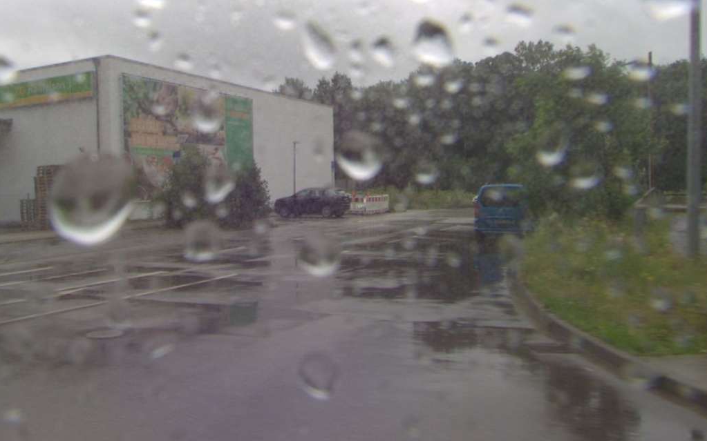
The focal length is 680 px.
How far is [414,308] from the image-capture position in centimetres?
939

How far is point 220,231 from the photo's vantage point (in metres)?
25.7

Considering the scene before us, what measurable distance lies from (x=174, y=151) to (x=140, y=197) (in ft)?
13.5

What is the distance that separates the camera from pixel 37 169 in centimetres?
3408

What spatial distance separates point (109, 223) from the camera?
95.5 ft

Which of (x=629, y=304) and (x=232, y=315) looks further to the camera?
(x=232, y=315)

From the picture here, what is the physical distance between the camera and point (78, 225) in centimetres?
2765

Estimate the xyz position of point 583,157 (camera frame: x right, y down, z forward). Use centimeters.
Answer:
(580, -158, 1830)

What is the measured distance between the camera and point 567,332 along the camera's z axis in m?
7.76

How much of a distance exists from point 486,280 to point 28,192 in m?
25.0

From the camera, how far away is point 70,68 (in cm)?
3277

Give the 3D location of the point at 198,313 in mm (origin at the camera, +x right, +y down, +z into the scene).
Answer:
(-2079, 1198, 8897)

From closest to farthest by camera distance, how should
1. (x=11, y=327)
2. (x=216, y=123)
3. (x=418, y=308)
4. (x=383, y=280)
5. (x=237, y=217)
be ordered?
(x=11, y=327)
(x=418, y=308)
(x=383, y=280)
(x=237, y=217)
(x=216, y=123)

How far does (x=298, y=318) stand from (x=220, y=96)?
33.5 meters

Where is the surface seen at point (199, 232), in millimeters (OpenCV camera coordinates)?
(-5741, 442, 24652)

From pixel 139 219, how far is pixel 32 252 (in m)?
14.8

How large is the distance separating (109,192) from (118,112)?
3.83 meters

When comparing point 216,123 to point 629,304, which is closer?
point 629,304

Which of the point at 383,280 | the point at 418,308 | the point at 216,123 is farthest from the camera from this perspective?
the point at 216,123

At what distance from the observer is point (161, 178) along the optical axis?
115 ft

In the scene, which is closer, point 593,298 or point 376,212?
point 593,298

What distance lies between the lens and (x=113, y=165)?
31921mm

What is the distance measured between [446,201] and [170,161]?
25802 mm
